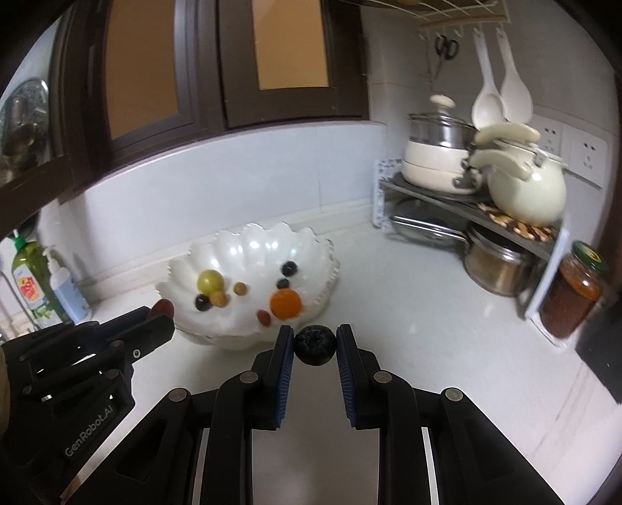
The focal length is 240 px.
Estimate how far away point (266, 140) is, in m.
0.412
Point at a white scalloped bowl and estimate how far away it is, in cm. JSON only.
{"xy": [249, 245], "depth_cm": 45.2}
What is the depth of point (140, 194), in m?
0.358
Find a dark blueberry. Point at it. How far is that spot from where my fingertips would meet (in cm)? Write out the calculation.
Where the fingertips would meet: pixel (316, 333), depth ~ 12.9 cm
Dark blueberry: pixel (314, 344), depth ~ 11.2 cm
Forward = object depth - fingertip depth = 11.2 - 12.9 = -1.7 cm
Right of the fingertips ~ -0.1 cm
Down from the fingertips ~ 0.1 cm
Distance = sqrt(forward**2 + right**2 + down**2) = sqrt((-1.7)**2 + (-0.1)**2 + 0.1**2) = 1.7 cm
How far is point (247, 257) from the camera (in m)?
0.448
